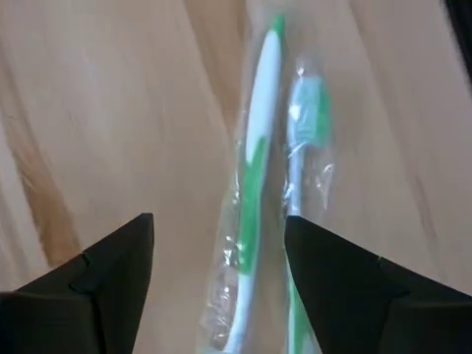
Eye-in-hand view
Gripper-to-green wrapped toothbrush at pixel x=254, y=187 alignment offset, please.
Right by 1.9 centimetres / up by 0.0 centimetres.
